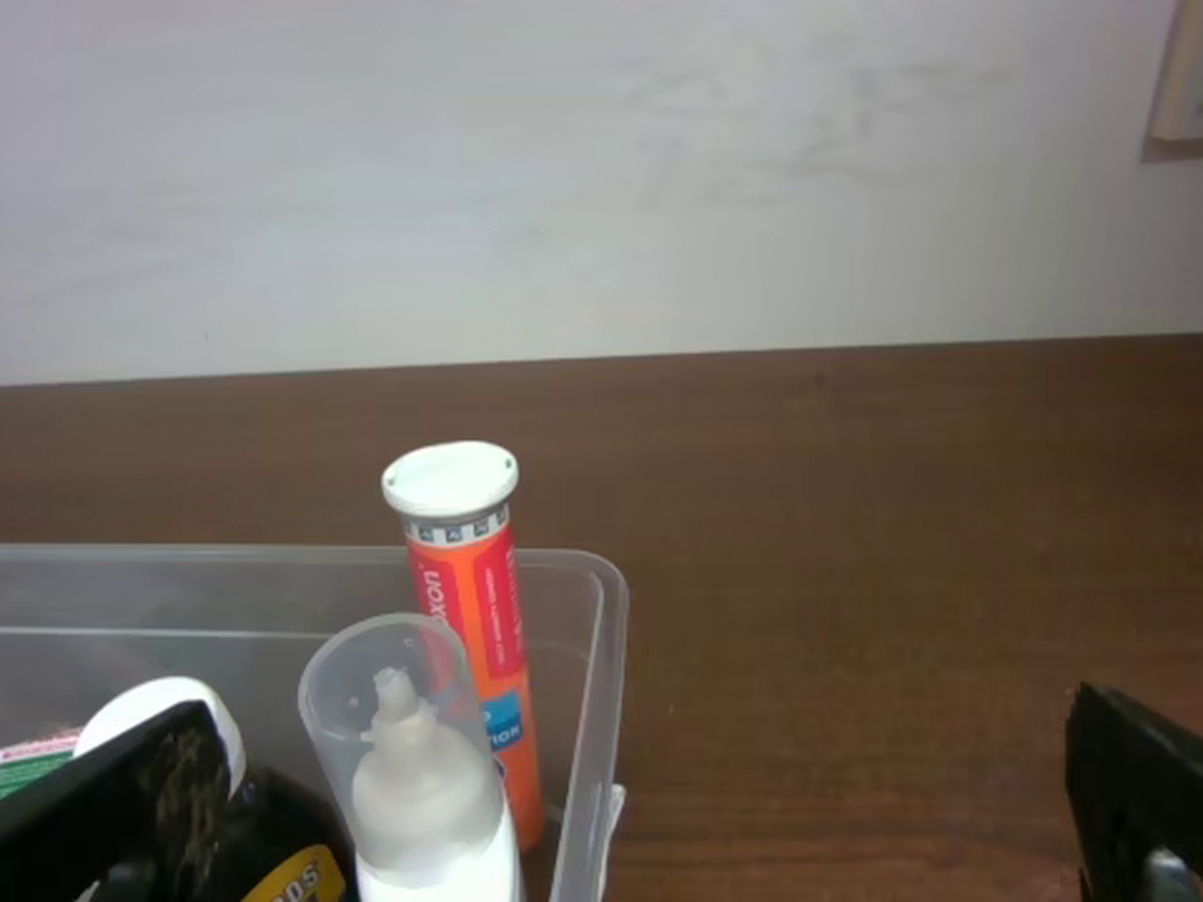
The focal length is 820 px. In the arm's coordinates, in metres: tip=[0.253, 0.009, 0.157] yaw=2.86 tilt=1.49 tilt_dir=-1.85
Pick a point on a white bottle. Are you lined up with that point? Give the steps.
White bottle: pixel (419, 777)
Going straight down, the gripper lands: below the picture
Offset right in the picture ≈ -0.038 m
Offset up in the picture ≈ 0.035 m
Picture right, in the arm's axes = (cos(yaw), sin(yaw)) = (cos(2.86), sin(2.86)) = (-0.961, 0.278)
Picture up, in the arm's axes = (-sin(yaw), cos(yaw)) = (-0.278, -0.961)
Move = offset right · picture right + offset up · picture up = -0.038 · (-0.961, 0.278) + 0.035 · (-0.278, -0.961) = (0.027, -0.044) m
New position = tip + move = (0.253, 0.009) + (0.027, -0.044) = (0.280, -0.035) m
Length of the move = √(0.027² + (-0.044)²) = 0.052 m
Lined up (within 0.02 m)? 0.052 ≥ 0.02, so no
